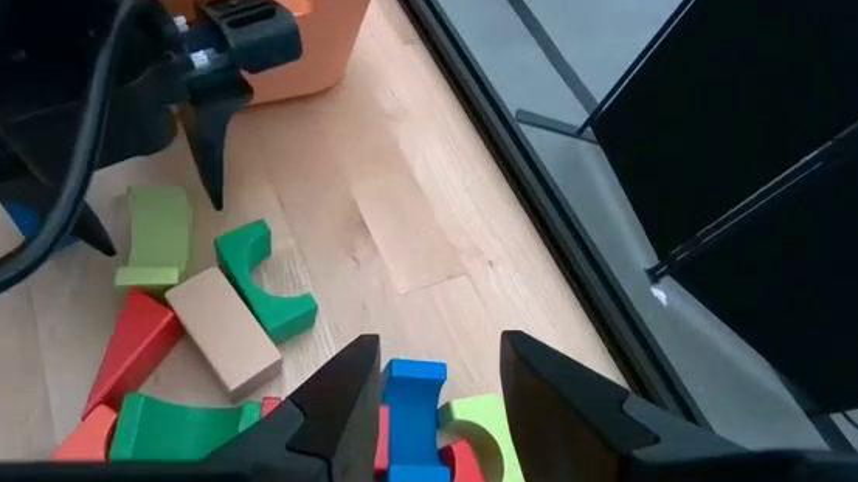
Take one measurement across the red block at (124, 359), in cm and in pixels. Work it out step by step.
Real size ≈ 2.5 cm
Edges: (104, 352), (152, 370)
Size in the image = √((152 - 104)² + (370 - 352)²) = 51 px
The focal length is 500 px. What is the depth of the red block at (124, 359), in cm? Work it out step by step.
Distance from the camera = focal length × real size / size in the image = 500 × 2.5 / 51 = 24.5 cm
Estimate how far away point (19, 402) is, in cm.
23.6
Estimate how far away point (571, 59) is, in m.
1.781
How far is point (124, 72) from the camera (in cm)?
15.8
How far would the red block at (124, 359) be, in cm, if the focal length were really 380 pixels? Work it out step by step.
Distance from the camera = focal length × real size / size in the image = 380 × 2.5 / 51 = 18.6 cm
